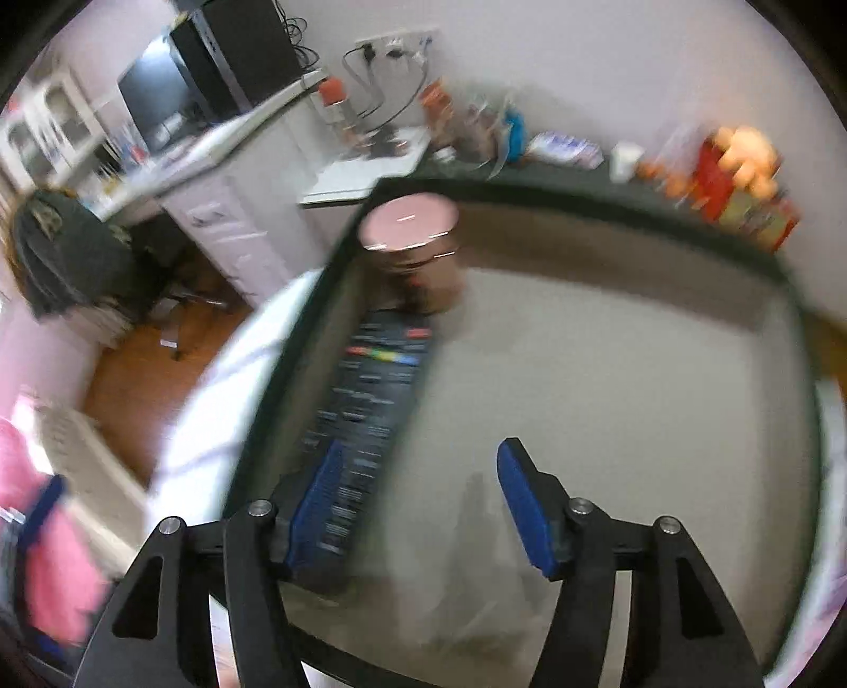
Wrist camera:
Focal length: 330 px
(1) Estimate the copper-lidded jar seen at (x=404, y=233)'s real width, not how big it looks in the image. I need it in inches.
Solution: 1.7 inches.
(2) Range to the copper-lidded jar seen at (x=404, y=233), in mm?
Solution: 156 millimeters.
